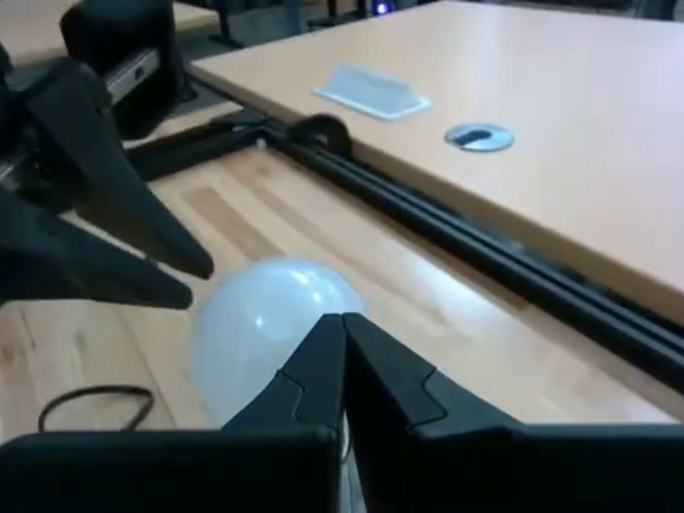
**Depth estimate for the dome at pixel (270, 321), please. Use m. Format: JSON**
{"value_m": 0.121}

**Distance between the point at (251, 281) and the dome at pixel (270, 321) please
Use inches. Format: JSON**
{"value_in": 0.6}

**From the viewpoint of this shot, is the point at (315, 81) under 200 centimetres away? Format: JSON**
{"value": true}

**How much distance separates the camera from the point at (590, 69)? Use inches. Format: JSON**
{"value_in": 28.0}

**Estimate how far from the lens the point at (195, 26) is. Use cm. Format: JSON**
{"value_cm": 135.6}

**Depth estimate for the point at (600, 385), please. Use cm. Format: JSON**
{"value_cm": 28.1}

